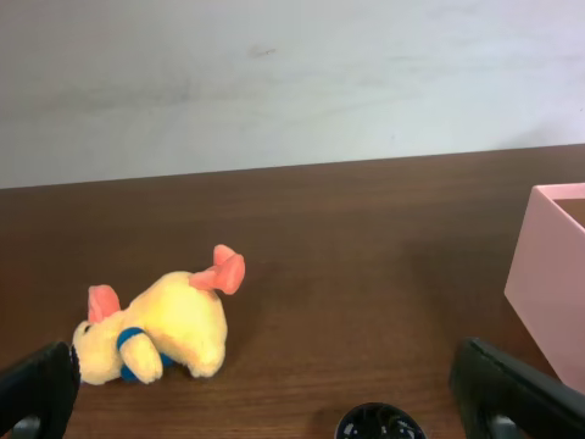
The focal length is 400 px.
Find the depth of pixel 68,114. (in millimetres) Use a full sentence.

The picture puts pixel 68,114 at a depth of 573 millimetres.

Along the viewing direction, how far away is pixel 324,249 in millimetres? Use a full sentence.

The range from the camera to pixel 324,249 is 424 millimetres.

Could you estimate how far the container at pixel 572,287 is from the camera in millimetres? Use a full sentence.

The container at pixel 572,287 sits 250 millimetres from the camera.

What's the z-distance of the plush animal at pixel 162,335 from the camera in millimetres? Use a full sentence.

The plush animal at pixel 162,335 is at a depth of 279 millimetres.

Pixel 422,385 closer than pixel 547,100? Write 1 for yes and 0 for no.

1

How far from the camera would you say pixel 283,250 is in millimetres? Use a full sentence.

The estimated depth of pixel 283,250 from the camera is 427 millimetres.

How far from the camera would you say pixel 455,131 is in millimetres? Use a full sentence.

Seen from the camera, pixel 455,131 lies at a depth of 601 millimetres.

